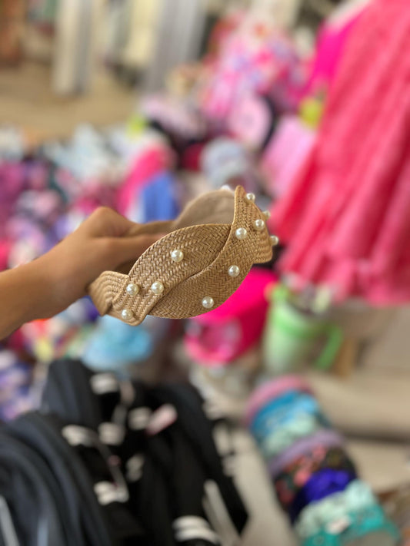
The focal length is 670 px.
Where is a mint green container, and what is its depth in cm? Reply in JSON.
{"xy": [297, 337], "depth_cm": 141.2}
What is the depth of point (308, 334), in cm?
141.5
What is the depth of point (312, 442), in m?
1.03
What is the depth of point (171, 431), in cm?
87.2
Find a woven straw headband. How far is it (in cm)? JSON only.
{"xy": [190, 261], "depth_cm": 46.0}
